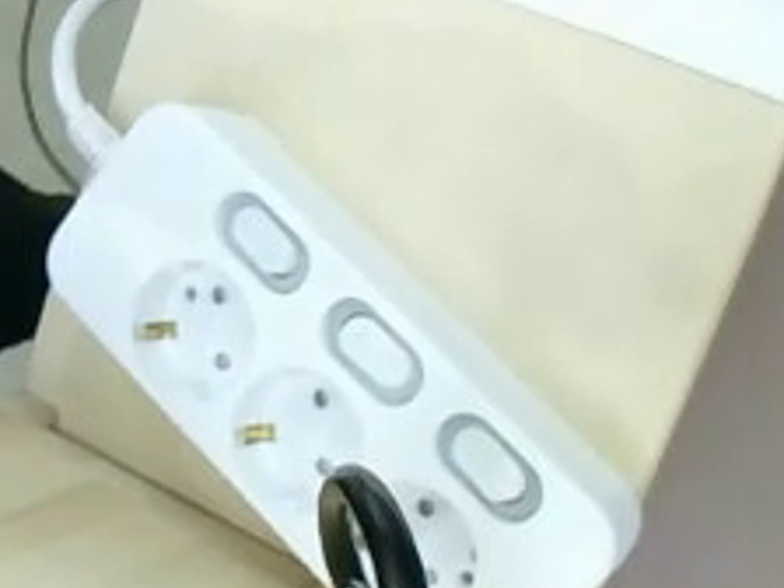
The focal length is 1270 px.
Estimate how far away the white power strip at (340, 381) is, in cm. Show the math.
Physical size: about 7.7 cm
Edges: (237, 489), (429, 290)
Size in pixels = sqrt((429 - 237)^2 + (489 - 290)^2) = 277 px
Distance = focal length * physical size / size in pixels = 1270 * 7.7 / 277 = 35.3 cm
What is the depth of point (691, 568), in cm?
38.9
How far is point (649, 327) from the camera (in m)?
0.338
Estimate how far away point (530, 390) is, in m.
0.346
